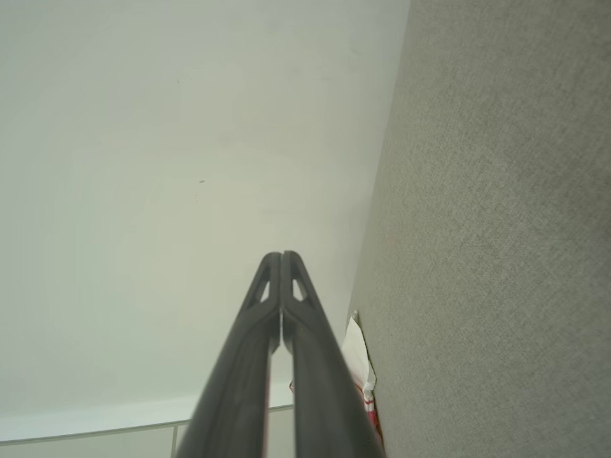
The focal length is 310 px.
Prompt: depth check: the surface at <149, 352> vs the surface at <21, 35>, which is farther
Response: The surface at <149, 352>.

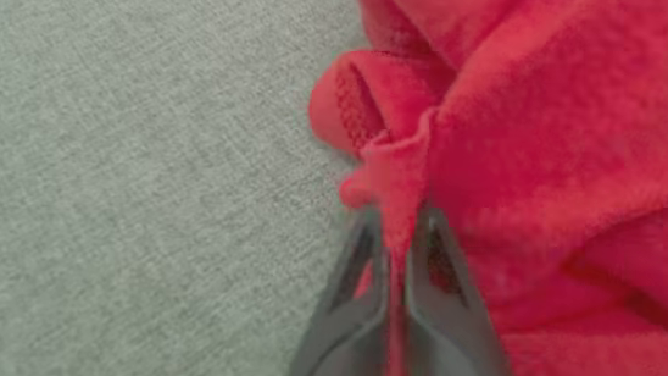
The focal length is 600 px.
Prompt: depth check: the surface at <310, 29> vs the surface at <156, 303>, which is farther
Response: The surface at <310, 29>.

